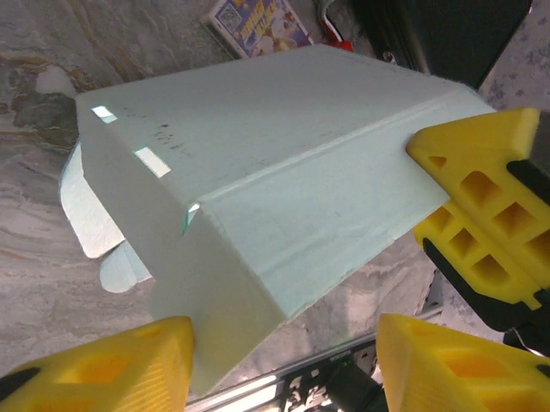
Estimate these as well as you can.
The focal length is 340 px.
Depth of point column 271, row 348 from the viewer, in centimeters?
39.7 cm
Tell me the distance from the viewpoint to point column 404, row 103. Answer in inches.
5.5 in
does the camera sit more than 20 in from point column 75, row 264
no
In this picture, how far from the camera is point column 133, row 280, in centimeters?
24.8 cm
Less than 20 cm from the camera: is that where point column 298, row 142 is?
yes
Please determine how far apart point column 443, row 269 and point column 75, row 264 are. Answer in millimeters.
238 mm
